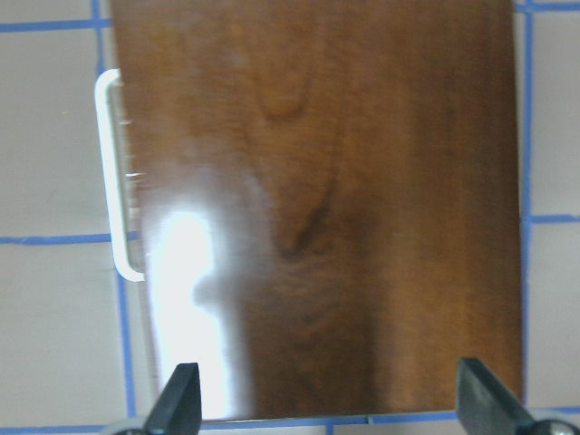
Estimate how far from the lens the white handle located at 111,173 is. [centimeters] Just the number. 33.2
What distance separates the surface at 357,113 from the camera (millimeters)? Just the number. 278
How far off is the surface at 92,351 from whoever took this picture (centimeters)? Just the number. 50.7
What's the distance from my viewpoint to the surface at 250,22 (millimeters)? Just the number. 271
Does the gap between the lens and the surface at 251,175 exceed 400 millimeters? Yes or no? No.
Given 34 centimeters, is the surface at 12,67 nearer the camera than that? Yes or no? No.
